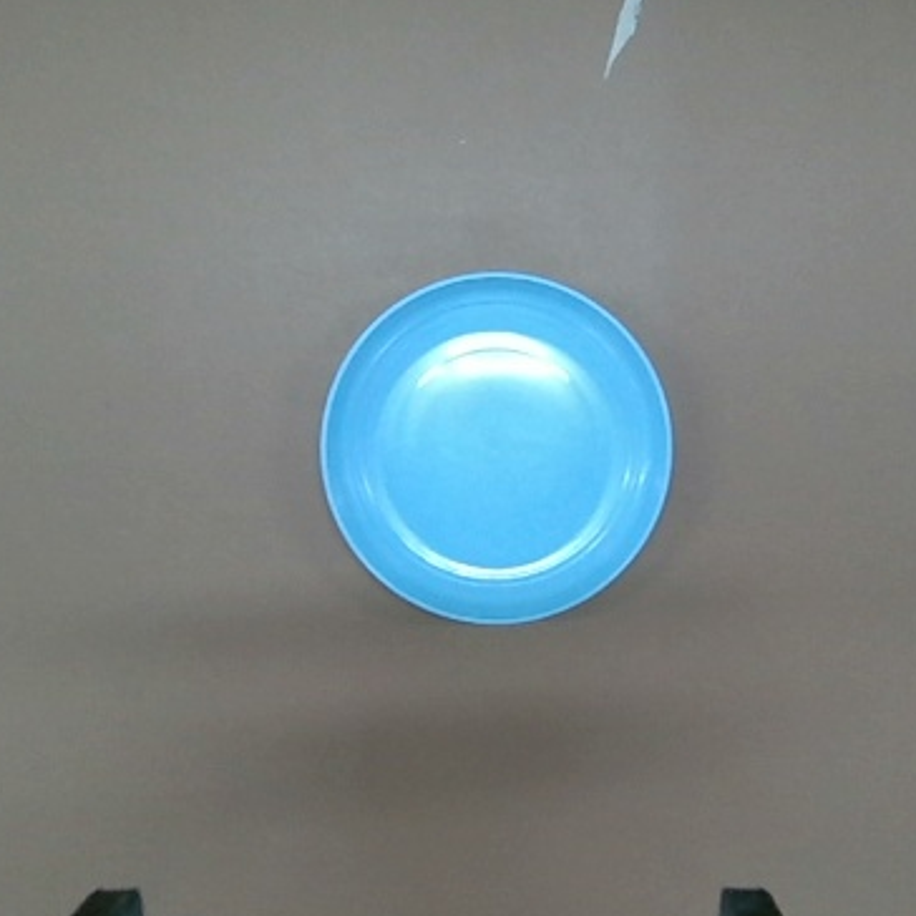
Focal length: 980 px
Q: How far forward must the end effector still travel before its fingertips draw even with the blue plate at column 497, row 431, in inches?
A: 16.2 in.
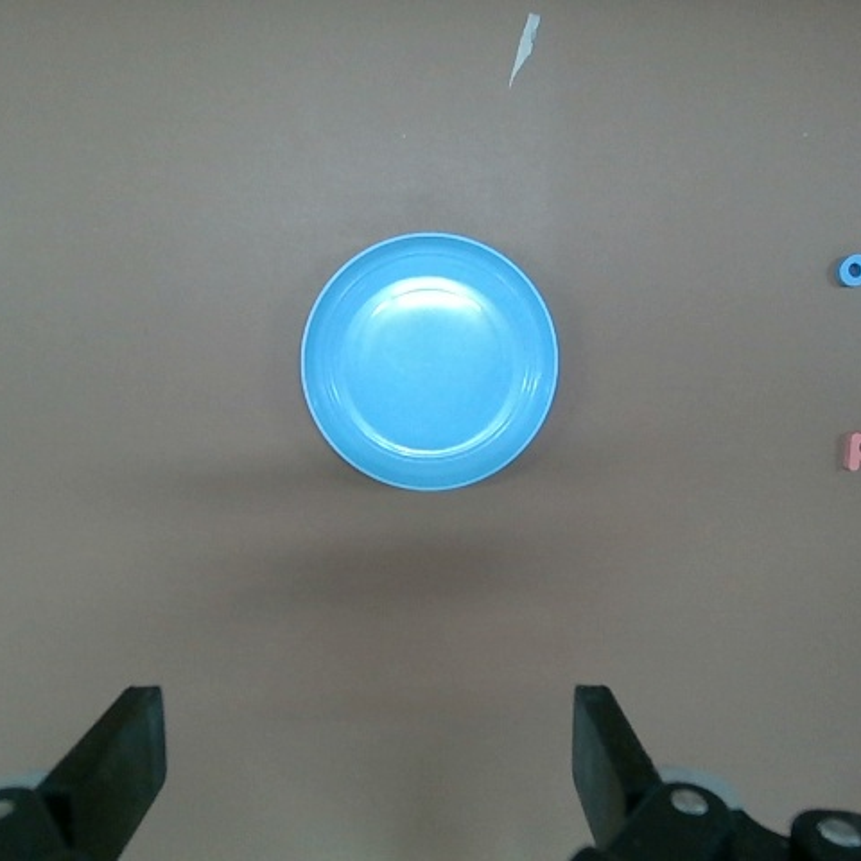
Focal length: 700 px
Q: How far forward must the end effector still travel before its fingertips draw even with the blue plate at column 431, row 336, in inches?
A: 15.6 in.
